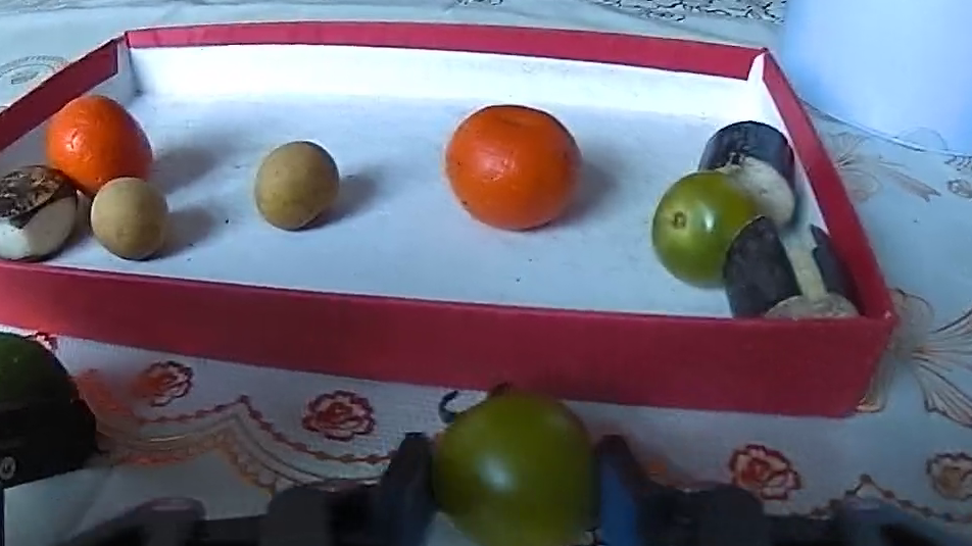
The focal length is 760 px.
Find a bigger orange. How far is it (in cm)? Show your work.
Pixel: (511, 158)
Opposite edges: (445, 156), (578, 178)
Span in the image = √((578 - 445)² + (178 - 156)²) = 135 px
Real span ≈ 4.3 cm
Depth = focal length × real span / span in the image = 760 × 4.3 / 135 = 24.2 cm
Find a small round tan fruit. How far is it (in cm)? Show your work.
Pixel: (294, 186)
Opposite edges: (263, 217), (327, 152)
Span in the image = √((327 - 263)² + (217 - 152)²) = 91 px
Real span ≈ 3.0 cm
Depth = focal length × real span / span in the image = 760 × 3.0 / 91 = 25.1 cm
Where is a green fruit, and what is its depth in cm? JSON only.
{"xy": [516, 458], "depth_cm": 12.3}
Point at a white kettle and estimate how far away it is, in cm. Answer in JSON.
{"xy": [930, 11], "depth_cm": 30.2}
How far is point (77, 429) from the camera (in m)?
0.160
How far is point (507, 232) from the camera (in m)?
0.251
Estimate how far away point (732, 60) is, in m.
0.317
